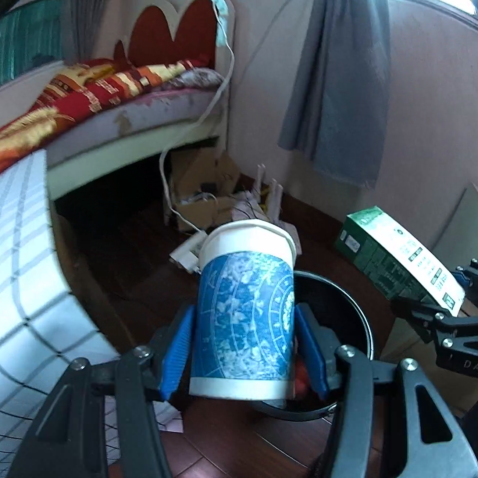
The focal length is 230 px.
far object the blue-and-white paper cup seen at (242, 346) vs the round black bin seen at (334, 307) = round black bin
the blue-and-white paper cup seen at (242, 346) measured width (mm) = 45
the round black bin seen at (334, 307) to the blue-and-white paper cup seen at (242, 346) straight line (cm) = 33
